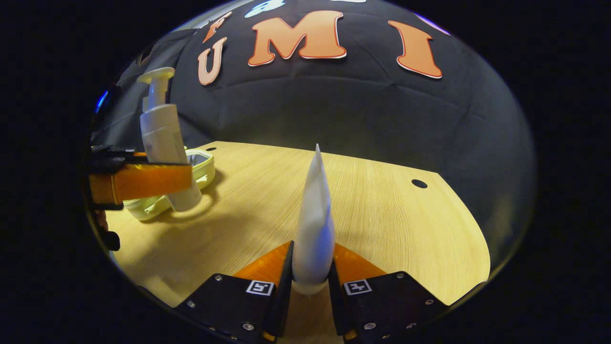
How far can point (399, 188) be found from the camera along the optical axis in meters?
0.353

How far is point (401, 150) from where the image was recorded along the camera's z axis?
453mm

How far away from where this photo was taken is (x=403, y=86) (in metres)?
0.315

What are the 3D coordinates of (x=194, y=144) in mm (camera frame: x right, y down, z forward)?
(-689, -220, 733)

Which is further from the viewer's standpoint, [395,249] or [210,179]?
[210,179]

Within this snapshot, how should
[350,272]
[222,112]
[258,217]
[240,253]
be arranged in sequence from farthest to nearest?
[222,112]
[258,217]
[240,253]
[350,272]

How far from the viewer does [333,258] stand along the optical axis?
4.17 inches

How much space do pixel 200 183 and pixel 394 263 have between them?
413 mm

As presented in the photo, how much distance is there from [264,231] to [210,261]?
10.3 cm

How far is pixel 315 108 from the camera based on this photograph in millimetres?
471

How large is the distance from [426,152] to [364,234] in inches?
16.87

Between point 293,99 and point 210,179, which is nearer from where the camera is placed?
point 210,179

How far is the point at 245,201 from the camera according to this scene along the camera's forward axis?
285 millimetres

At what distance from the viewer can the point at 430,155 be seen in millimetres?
411

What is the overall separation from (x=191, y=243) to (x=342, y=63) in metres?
0.613

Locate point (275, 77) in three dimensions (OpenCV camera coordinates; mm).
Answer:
(-111, -396, 431)

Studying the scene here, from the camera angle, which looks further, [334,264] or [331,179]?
[331,179]

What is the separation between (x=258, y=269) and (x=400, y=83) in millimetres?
550

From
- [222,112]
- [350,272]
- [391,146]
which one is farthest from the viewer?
[222,112]

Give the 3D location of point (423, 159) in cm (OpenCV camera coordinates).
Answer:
(41.9, -6.8, 43.6)

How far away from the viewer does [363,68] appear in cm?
32.6

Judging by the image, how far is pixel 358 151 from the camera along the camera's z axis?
522 millimetres

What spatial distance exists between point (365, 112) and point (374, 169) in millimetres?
209
